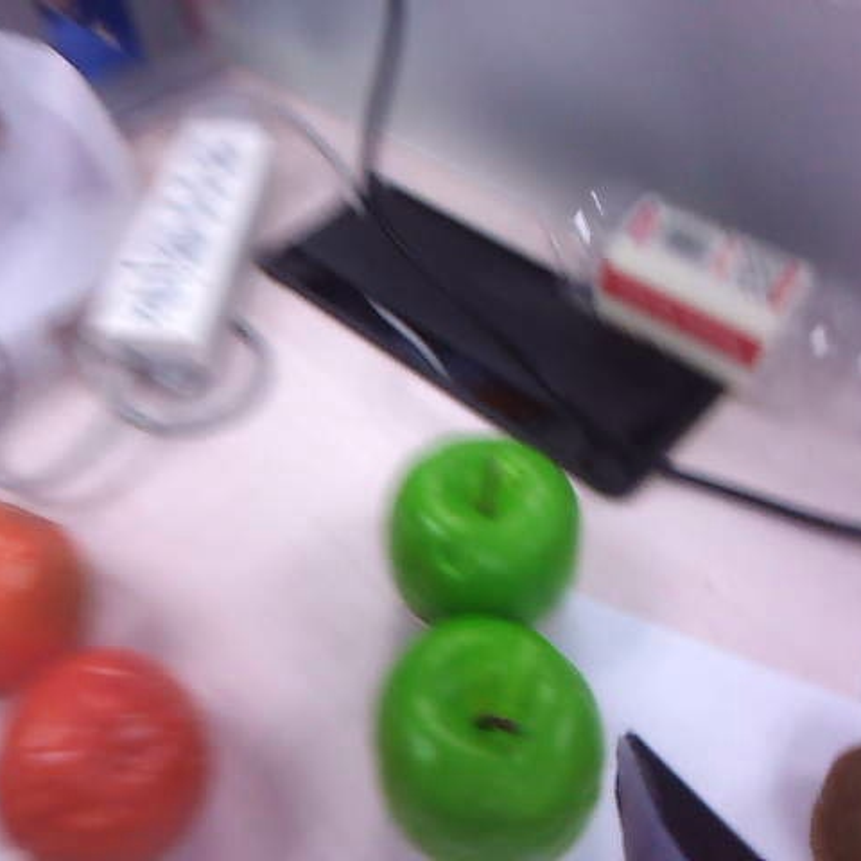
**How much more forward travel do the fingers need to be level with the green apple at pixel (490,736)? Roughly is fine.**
Roughly 105 mm.

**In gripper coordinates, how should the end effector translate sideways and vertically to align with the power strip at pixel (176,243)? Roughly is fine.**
Left: 109 mm, down: 68 mm.

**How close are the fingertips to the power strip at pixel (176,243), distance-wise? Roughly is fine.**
Roughly 398 mm.

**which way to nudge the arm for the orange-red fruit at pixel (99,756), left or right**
Left.

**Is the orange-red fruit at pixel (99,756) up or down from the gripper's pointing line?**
Down.

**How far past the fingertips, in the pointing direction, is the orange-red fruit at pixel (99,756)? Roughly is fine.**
Roughly 102 mm.

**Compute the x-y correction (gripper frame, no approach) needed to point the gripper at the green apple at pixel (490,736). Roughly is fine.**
Right: 43 mm, down: 132 mm.

